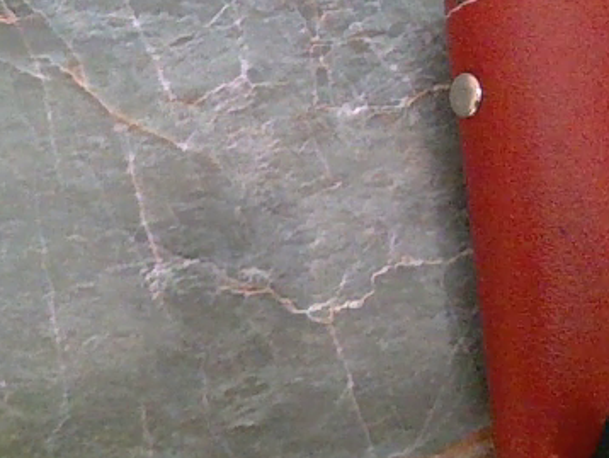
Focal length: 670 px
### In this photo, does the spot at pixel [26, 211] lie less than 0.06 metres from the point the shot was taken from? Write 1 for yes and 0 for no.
0

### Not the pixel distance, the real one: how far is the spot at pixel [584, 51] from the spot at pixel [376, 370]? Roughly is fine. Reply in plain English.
The spot at pixel [376, 370] lies at a distance from the spot at pixel [584, 51] of about 0.06 metres.

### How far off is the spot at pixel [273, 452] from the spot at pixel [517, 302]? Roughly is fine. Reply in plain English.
The distance separating the spot at pixel [517, 302] and the spot at pixel [273, 452] is roughly 0.04 metres.

